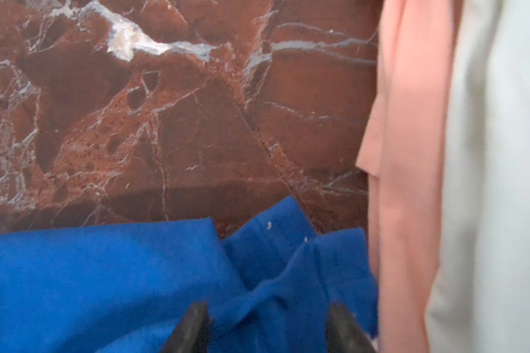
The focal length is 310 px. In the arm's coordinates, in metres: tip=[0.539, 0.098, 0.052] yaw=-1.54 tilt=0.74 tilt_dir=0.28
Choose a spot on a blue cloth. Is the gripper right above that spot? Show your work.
Blue cloth: pixel (29, 321)
Spot straight below the gripper: (279, 289)
Error right in the image ~ -0.116 m
Error up in the image ~ -0.014 m
Image right, in the arm's axes = (cos(yaw), sin(yaw)) = (cos(-1.54), sin(-1.54)) = (0.031, -1.000)
Image up, in the arm's axes = (-sin(yaw), cos(yaw)) = (1.000, 0.031)
Move = error right * image right + error up * image up = -0.116 * (0.031, -1.000) + (-0.014) * (1.000, 0.031) = (-0.018, 0.116) m
Target = tip + move = (0.539, 0.098) + (-0.018, 0.116) = (0.521, 0.214) m
Length of the move = sqrt((-0.018)**2 + 0.116**2) = 0.117 m
Lined up (within 0.02 m)? 0.117 >= 0.02, so no
